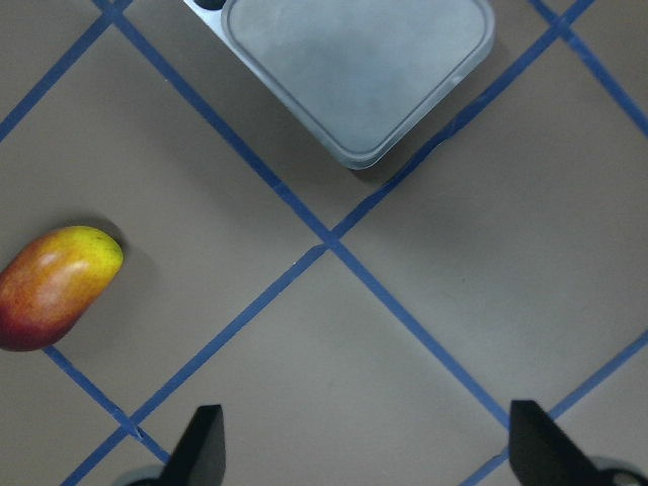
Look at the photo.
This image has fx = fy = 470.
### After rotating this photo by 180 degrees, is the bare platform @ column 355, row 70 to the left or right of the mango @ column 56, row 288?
left

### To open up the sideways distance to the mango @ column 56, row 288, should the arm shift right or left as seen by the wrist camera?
right

